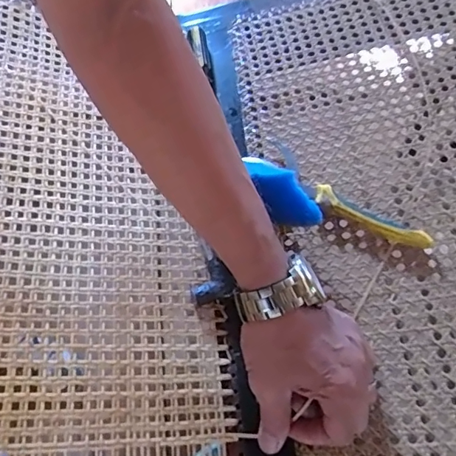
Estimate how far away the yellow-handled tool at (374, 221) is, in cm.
43.3
